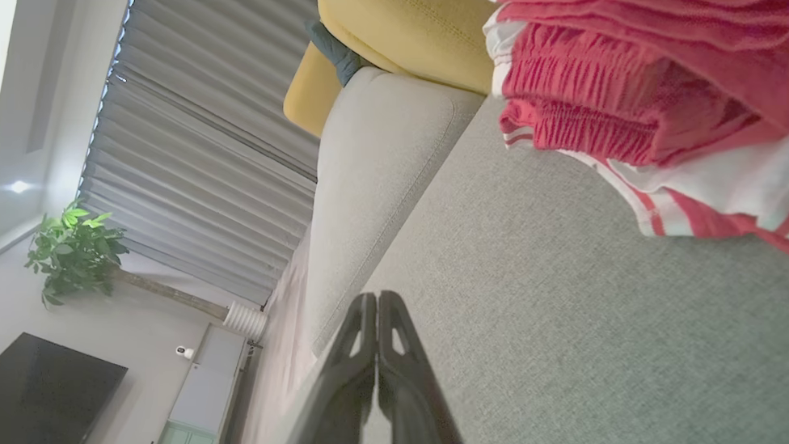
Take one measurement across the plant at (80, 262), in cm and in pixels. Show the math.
True size ≈ 71.1 cm
Endpoints: (58, 216), (95, 292)
Size in pixels = √((95 − 58)² + (292 − 216)²) = 85 px
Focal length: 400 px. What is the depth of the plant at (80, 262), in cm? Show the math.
Depth = focal length × true size ÷ size in pixels = 400 × 71.1 ÷ 85 = 334.6 cm
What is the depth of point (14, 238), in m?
3.321
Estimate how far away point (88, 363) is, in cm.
270.2
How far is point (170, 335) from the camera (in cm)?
333.8
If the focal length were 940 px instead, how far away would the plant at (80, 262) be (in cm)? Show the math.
Depth = focal length × true size ÷ size in pixels = 940 × 71.1 ÷ 85 = 786.3 cm
